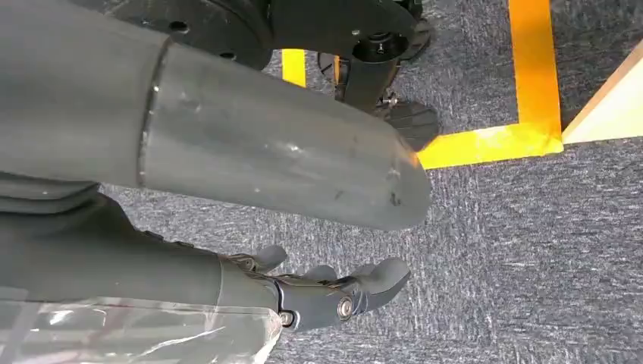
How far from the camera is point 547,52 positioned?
1.877 ft

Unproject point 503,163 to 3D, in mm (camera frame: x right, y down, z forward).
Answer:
(324, -37, 583)

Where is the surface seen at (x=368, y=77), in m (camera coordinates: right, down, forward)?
(0.049, -0.113, 0.348)

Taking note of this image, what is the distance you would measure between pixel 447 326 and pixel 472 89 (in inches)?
17.43

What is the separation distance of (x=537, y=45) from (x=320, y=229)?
1.771ft

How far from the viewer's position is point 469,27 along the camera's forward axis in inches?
24.90

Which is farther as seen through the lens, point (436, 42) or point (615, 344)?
point (436, 42)

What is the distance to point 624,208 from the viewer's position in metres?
0.507

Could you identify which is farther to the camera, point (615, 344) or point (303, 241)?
point (303, 241)

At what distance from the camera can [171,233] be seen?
90.6cm

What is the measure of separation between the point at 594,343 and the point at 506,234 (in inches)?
7.95

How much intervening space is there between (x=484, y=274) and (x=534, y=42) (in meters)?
0.426

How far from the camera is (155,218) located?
935 millimetres

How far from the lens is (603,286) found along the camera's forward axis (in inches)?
20.02

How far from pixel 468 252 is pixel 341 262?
0.249 meters

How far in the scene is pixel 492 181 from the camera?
58.8 cm

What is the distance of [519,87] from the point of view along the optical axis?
0.585 meters

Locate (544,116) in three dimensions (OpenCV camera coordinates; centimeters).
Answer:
(38.6, -11.8, 56.3)

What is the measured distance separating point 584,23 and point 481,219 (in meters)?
0.377

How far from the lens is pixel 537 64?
577 mm

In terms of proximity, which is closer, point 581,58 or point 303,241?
point 581,58
